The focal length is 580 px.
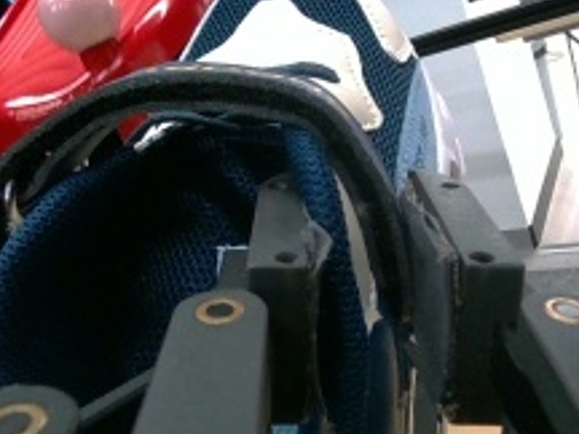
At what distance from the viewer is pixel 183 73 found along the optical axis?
95 mm

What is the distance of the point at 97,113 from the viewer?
105mm

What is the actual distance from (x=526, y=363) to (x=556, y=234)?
1.945m

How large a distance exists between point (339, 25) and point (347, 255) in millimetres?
89

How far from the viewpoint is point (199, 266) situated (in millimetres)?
131

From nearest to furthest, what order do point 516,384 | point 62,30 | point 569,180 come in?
point 516,384 → point 62,30 → point 569,180

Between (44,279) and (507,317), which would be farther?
(44,279)

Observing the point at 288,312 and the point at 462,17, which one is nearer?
the point at 288,312

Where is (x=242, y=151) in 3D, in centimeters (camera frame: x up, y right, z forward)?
(1.5, -1.0, 12.8)

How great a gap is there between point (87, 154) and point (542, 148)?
7.277 feet

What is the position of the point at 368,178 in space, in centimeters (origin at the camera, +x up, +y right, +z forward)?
(0.6, 1.3, 9.4)

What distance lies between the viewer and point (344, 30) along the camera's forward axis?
16.0cm

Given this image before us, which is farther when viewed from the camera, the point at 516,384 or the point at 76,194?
the point at 76,194

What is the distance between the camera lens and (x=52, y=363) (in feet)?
0.378

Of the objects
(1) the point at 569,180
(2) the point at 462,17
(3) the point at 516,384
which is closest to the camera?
(3) the point at 516,384

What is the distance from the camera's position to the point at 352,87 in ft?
0.457

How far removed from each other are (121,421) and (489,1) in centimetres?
169.5

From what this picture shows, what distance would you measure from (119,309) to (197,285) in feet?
0.060

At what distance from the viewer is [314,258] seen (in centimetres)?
8.5

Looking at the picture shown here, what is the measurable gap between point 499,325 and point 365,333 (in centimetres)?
2.5

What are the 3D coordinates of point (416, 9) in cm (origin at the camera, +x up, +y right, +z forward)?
(59.6, 36.6, 162.5)

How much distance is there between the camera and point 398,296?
0.321 feet

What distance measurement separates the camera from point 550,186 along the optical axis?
2061 mm
